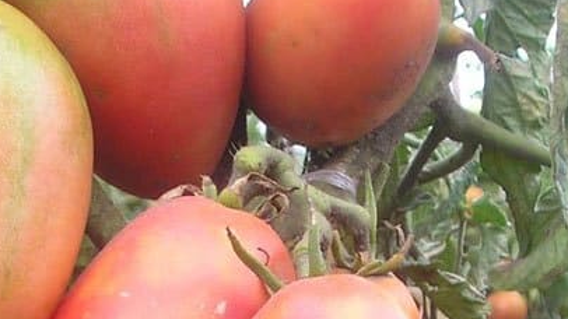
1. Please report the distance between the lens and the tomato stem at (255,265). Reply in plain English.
480 millimetres from the camera.
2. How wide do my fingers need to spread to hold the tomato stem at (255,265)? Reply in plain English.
About 3 millimetres across.
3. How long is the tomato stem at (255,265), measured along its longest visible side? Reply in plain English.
About 21 millimetres, I think.
